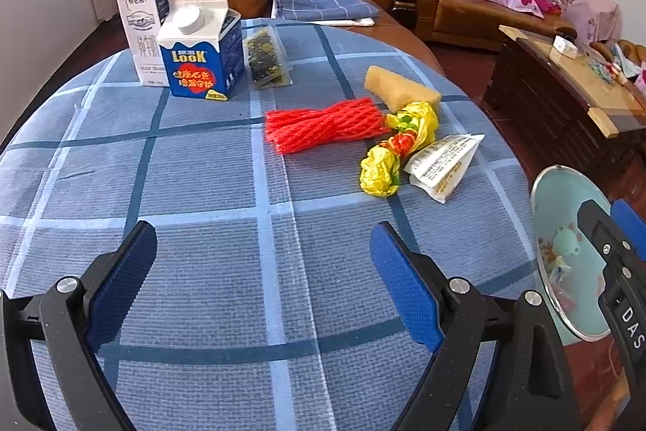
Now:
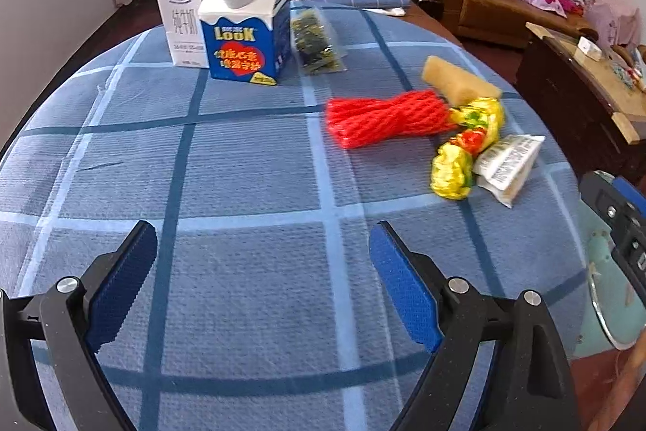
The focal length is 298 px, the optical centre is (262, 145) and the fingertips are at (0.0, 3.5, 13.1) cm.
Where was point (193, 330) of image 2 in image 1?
[146, 307]
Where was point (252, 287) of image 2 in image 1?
[194, 272]
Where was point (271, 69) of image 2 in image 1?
[222, 86]
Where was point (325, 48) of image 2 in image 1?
[273, 65]
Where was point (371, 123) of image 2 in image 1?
[301, 131]
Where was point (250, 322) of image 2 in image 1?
[192, 301]
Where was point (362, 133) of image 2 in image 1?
[293, 140]
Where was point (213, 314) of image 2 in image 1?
[162, 294]
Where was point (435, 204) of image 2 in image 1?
[364, 201]
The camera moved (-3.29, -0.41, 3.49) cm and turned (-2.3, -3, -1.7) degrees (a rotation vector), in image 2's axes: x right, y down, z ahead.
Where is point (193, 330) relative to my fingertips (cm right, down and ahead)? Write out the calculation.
Same point in image 1: (146, 307)
Lens distortion: noticeable, but triangulation still works here
With the camera's turn undone = (146, 307) rotated by (2.3, 3, 1.7) degrees = (161, 286)
Parallax in y = 286 - 330 = -44 px
Pixels from centre = 286 - 145 = 141 px
Depth = (focal length * move down - pixels from centre * move ahead) / parallax = (298 * (-0.41) - 141 * 3.49) / (-44) = (-122.18 - 492.09) / (-44) = -614.27 / (-44) = 14.0 cm
Right of the camera ≈ -3.9 cm
Down from the camera ≈ 10.3 cm
From the fingertips = (right, down, depth) - fingertips = (-3.9, 10.3, 14.0) - (0.0, 3.5, 13.1) = (-3.9, 6.8, 0.9) cm
If I closed now, would that point be between the fingertips? no
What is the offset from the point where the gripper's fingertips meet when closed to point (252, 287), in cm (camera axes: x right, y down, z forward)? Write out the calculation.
Same point in image 1: (194, 272)
Lens distortion: too large to triangulate
Estimated depth ≈ 15.8 cm
Right of the camera ≈ -0.6 cm
Down from the camera ≈ 8.2 cm
From the fingertips = (right, down, depth) - fingertips = (-0.6, 8.2, 15.8) - (0.0, 3.5, 13.1) = (-0.6, 4.7, 2.7) cm
If I closed now, would that point be between the fingertips? no
